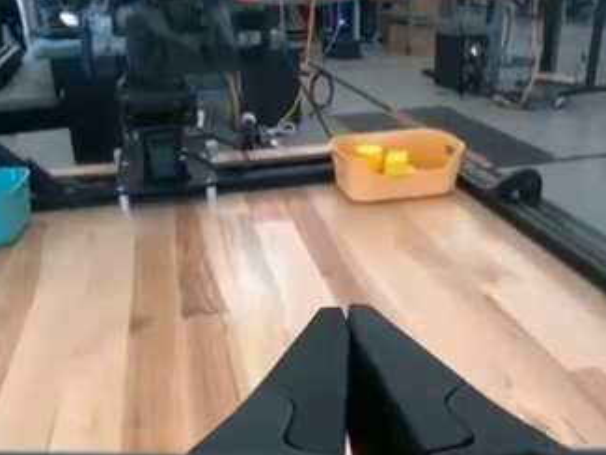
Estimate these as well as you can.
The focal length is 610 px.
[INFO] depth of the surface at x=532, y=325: 48.2 cm
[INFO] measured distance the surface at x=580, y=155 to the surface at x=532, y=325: 346.8 cm
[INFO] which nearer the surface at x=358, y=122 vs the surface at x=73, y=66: the surface at x=73, y=66
